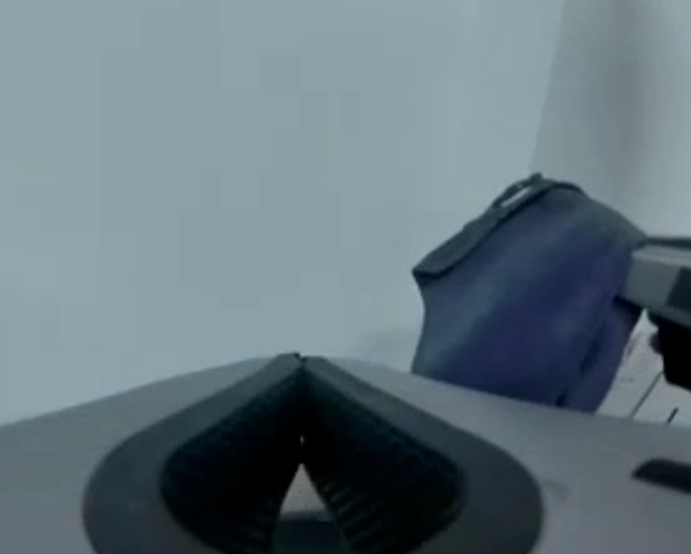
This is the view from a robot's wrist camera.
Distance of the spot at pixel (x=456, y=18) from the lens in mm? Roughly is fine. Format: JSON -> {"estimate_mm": 362}
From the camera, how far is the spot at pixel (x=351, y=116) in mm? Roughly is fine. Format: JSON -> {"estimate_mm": 371}
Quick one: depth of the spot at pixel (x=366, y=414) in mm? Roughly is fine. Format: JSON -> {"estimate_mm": 90}
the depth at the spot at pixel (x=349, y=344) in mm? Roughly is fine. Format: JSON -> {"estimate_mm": 543}
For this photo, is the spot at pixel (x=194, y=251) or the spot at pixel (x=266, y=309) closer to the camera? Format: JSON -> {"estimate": "spot at pixel (x=194, y=251)"}
